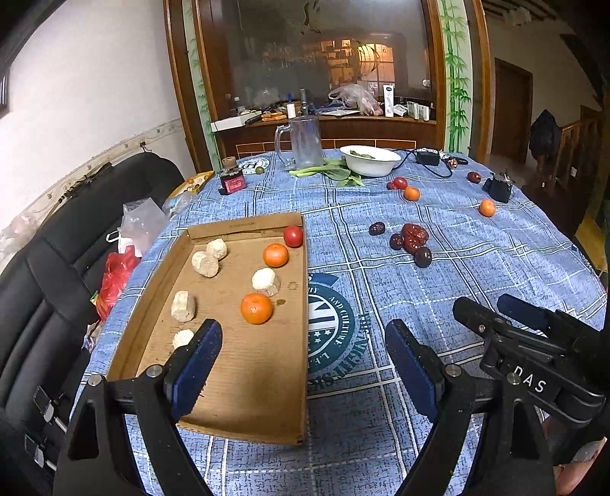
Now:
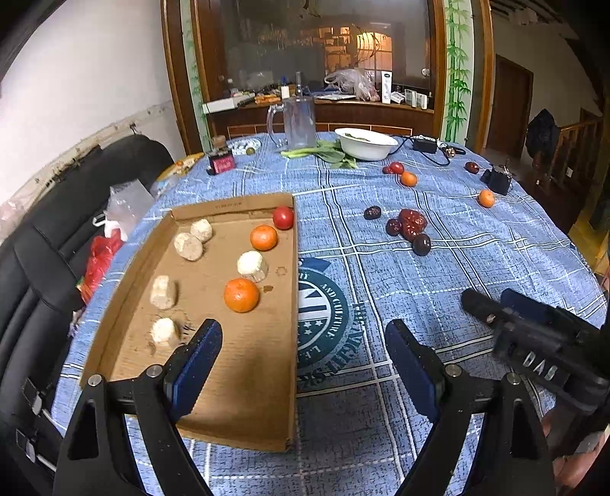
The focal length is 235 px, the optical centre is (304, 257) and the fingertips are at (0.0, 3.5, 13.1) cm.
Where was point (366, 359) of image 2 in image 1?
[371, 364]
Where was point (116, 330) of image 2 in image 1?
[137, 341]
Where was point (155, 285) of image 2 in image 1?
[176, 300]
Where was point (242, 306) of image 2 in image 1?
[257, 319]
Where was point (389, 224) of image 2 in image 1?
[392, 238]
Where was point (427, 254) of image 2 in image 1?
[429, 266]
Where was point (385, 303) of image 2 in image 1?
[388, 313]
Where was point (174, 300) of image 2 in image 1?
[193, 313]
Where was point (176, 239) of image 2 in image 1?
[193, 257]
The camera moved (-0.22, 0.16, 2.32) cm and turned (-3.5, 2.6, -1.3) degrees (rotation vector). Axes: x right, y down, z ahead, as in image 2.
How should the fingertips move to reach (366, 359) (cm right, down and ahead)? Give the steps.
Match in image 1: (371, 364)
Lens distortion: too large to triangulate
Estimated depth ≈ 18.3 cm
Right of the camera ≈ 5.4 cm
Down from the camera ≈ 8.8 cm
From the fingertips = (right, down, depth) - fingertips = (5.4, 8.8, 18.3) - (0.0, 3.5, 13.1) = (5.4, 5.3, 5.2) cm
Between the fingers? no
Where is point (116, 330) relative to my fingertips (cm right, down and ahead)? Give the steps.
Match in image 1: (137, 341)
Lens distortion: too large to triangulate
Estimated depth ≈ 18.8 cm
Right of the camera ≈ -20.8 cm
Down from the camera ≈ 8.1 cm
From the fingertips = (right, down, depth) - fingertips = (-20.8, 8.1, 18.8) - (0.0, 3.5, 13.1) = (-20.8, 4.6, 5.7) cm
Between the fingers? no
